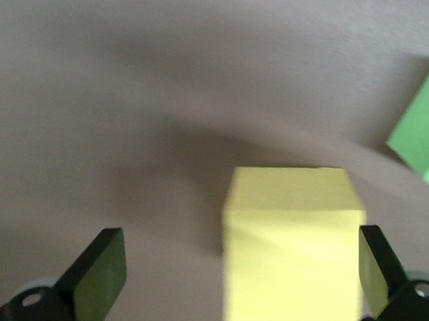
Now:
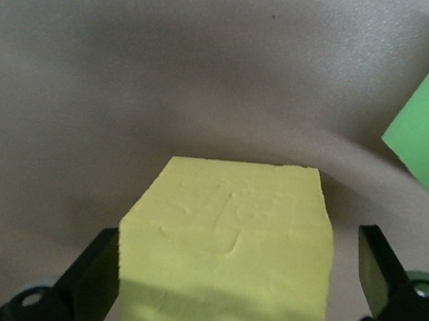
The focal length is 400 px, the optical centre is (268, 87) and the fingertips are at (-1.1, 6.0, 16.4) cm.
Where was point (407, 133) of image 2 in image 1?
[404, 138]
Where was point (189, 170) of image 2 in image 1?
[255, 175]
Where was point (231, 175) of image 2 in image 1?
[285, 177]
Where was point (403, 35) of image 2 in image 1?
[393, 67]
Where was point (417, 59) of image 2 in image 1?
[405, 84]
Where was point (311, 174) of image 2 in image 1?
[340, 172]
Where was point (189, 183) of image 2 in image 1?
[259, 184]
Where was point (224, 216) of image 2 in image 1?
[288, 203]
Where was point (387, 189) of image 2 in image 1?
[392, 179]
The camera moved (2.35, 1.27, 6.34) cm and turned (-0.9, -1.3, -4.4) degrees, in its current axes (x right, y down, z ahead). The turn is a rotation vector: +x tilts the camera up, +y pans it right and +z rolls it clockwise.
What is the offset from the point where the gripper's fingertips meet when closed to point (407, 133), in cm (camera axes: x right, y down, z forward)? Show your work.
Same point in image 1: (404, 138)
Lens distortion: small
Without the rotation = (404, 138) rotated by (0.9, 1.3, 4.4) degrees = (410, 143)
Shift in y = 143 - 133 = 10 px
Pixels from centre = 143 - 87 = 56 px
Depth = (focal length * move down - pixels from centre * move ahead) / shift = (400 * 1.27 - 56 * 6.34) / 10 = (508 - 355.04) / 10 = 152.96 / 10 = 15.3 cm
Right of the camera = (x - centre x) * depth / focal length = (407 - 268) * 15.3 / 400 = 5.3 cm
Down from the camera = (y - centre y) * depth / focal length = (133 - 87) * 15.3 / 400 = 1.8 cm
Offset = (right, down, depth) - fingertips = (5.3, 1.8, 15.3) - (-1.1, 6.0, 16.4) = (6.4, -4.2, -1.1) cm
Would closing now pinch that exact spot? no
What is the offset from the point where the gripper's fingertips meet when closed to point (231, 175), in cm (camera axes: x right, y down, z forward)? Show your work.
Same point in image 1: (285, 177)
Lens distortion: small
Without the rotation = (285, 177) rotated by (0.9, 1.3, 4.4) degrees = (287, 172)
Shift in x = 287 - 231 = 56 px
Pixels from centre = 287 - 268 = 19 px
Depth = (focal length * move right - pixels from centre * move ahead) / shift = (400 * 2.35 - 19 * 6.34) / 56 = (940 - 120.46) / 56 = 819.54 / 56 = 14.6 cm
Right of the camera = (x - centre x) * depth / focal length = (231 - 268) * 14.6 / 400 = -1.4 cm
Down from the camera = (y - centre y) * depth / focal length = (175 - 87) * 14.6 / 400 = 3.2 cm
Offset = (right, down, depth) - fingertips = (-1.4, 3.2, 14.6) - (-1.1, 6.0, 16.4) = (-0.3, -2.8, -1.8) cm
Would closing now pinch that exact spot? no
